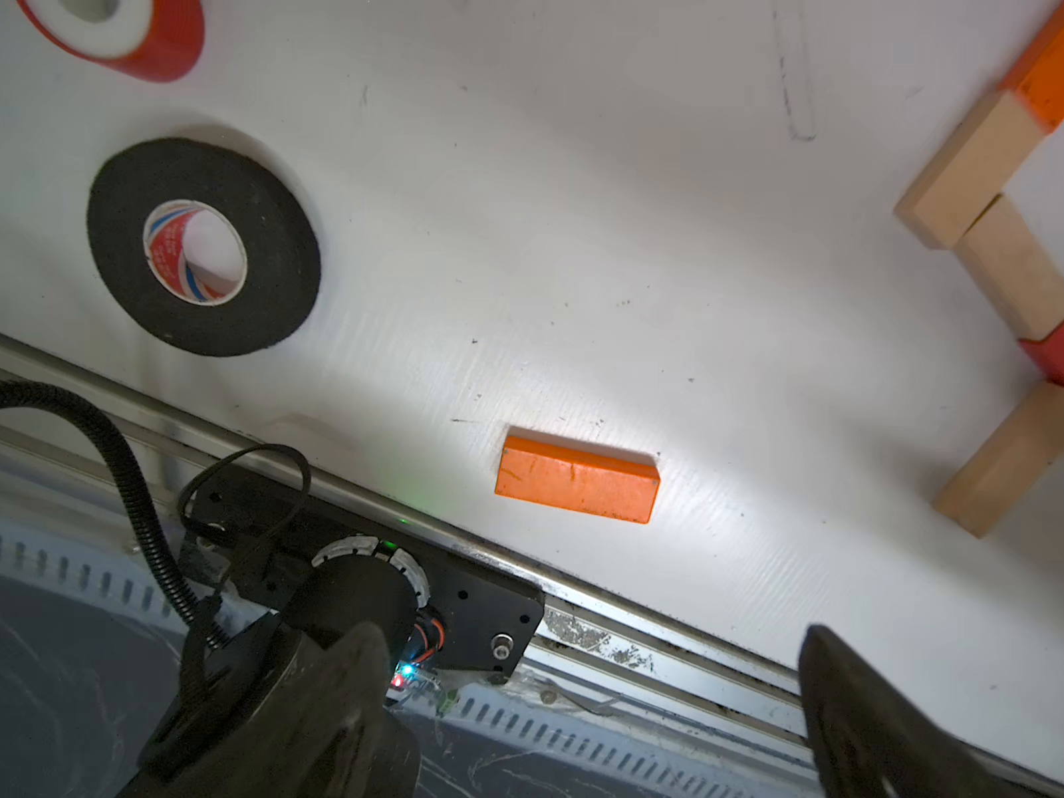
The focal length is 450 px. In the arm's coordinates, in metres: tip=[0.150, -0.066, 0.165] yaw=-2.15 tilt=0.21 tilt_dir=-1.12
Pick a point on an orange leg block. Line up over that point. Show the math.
Orange leg block: pixel (552, 475)
Going straight down, the gripper lands at: (561, 409)
Offset right in the image ≈ -0.005 m
Offset up in the image ≈ -0.031 m
Image right, in the arm's axes = (cos(yaw), sin(yaw)) = (cos(-2.15), sin(-2.15)) = (-0.547, -0.837)
Image up, in the arm's axes = (-sin(yaw), cos(yaw)) = (0.837, -0.547)
Move = offset right × image right + offset up × image up = -0.005 × (-0.547, -0.837) + (-0.031) × (0.837, -0.547) = (-0.023, 0.021) m
Target = tip + move = (0.150, -0.066) + (-0.023, 0.021) = (0.127, -0.045) m
Distance to move = √((-0.023)² + 0.021²) = 0.031 m
Lined up before the move (within 0.02 m)? 0.031 ≥ 0.02, so no
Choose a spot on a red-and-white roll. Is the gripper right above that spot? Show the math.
Red-and-white roll: pixel (145, 37)
Going straight down, the gripper lands at: (561, 409)
Offset right in the image ≈ -0.152 m
Offset up in the image ≈ 0.150 m
Image right, in the arm's axes = (cos(yaw), sin(yaw)) = (cos(-2.15), sin(-2.15)) = (-0.547, -0.837)
Image up, in the arm's axes = (-sin(yaw), cos(yaw)) = (0.837, -0.547)
Move = offset right × image right + offset up × image up = -0.152 × (-0.547, -0.837) + 0.150 × (0.837, -0.547) = (0.209, 0.045) m
Target = tip + move = (0.150, -0.066) + (0.209, 0.045) = (0.359, -0.021) m
Distance to move = √(0.209² + 0.045²) = 0.214 m
Lined up (within 0.02 m)? 0.214 ≥ 0.02, so no
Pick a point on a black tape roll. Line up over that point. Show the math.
Black tape roll: pixel (153, 187)
Going straight down, the gripper lands at: (561, 409)
Offset right in the image ≈ -0.168 m
Offset up in the image ≈ 0.103 m
Image right, in the arm's axes = (cos(yaw), sin(yaw)) = (cos(-2.15), sin(-2.15)) = (-0.547, -0.837)
Image up, in the arm's axes = (-sin(yaw), cos(yaw)) = (0.837, -0.547)
Move = offset right × image right + offset up × image up = -0.168 × (-0.547, -0.837) + 0.103 × (0.837, -0.547) = (0.178, 0.084) m
Target = tip + move = (0.150, -0.066) + (0.178, 0.084) = (0.328, 0.018) m
Distance to move = √(0.178² + 0.084²) = 0.197 m
Lined up before the move (within 0.02 m)? 0.197 ≥ 0.02, so no
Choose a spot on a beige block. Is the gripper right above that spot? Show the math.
Beige block: pixel (991, 142)
Going straight down, the gripper lands at: (561, 409)
Offset right in the image ≈ 0.199 m
Offset up in the image ≈ 0.121 m
Image right, in the arm's axes = (cos(yaw), sin(yaw)) = (cos(-2.15), sin(-2.15)) = (-0.547, -0.837)
Image up, in the arm's axes = (-sin(yaw), cos(yaw)) = (0.837, -0.547)
Move = offset right × image right + offset up × image up = 0.199 × (-0.547, -0.837) + 0.121 × (0.837, -0.547) = (-0.008, -0.233) m
Target = tip + move = (0.150, -0.066) + (-0.008, -0.233) = (0.142, -0.299) m
Distance to move = √((-0.008)² + (-0.233)²) = 0.233 m
Lined up (within 0.02 m)? 0.233 ≥ 0.02, so no
